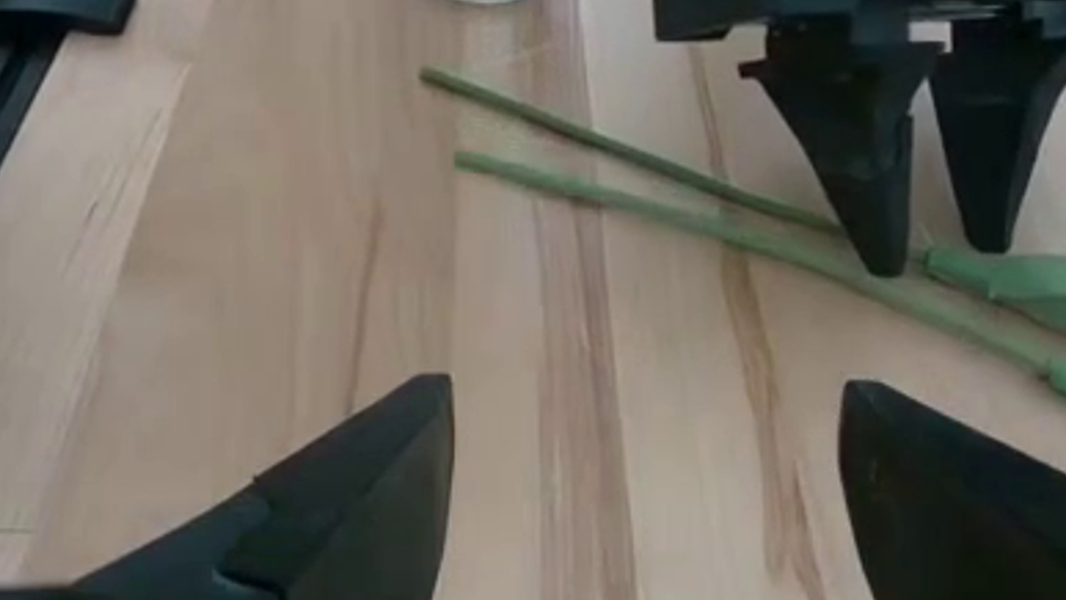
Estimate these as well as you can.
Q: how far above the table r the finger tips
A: 12.0 cm
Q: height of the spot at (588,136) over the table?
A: 0.0 cm
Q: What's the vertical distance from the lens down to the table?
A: 21.3 cm
